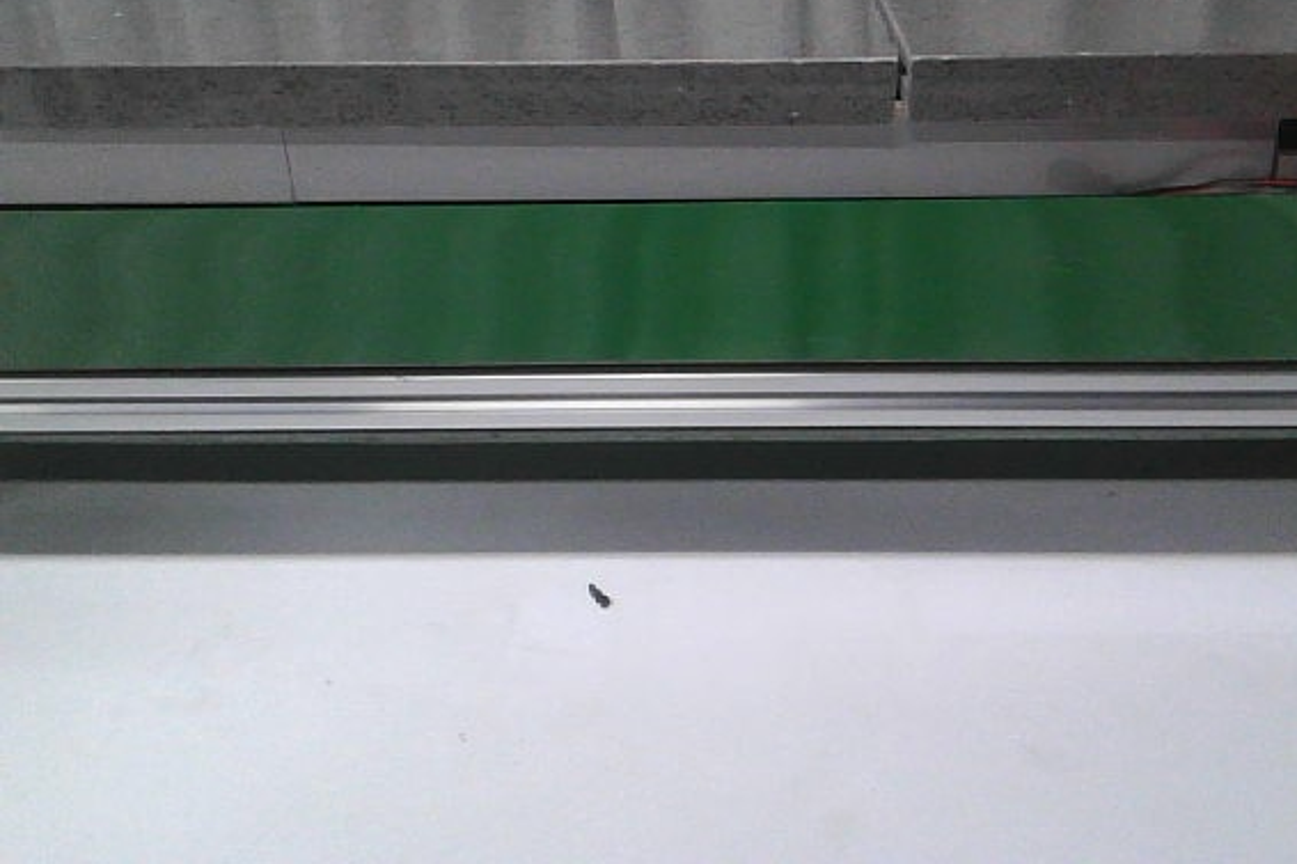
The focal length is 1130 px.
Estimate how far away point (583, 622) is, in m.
0.352
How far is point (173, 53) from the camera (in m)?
0.659
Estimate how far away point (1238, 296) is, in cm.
39.7
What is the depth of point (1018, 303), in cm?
39.3
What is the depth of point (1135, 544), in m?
0.382
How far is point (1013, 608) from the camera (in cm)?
35.5
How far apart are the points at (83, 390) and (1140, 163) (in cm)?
56.1
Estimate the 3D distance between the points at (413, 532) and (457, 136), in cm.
34.4
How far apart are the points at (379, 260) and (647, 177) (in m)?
0.272
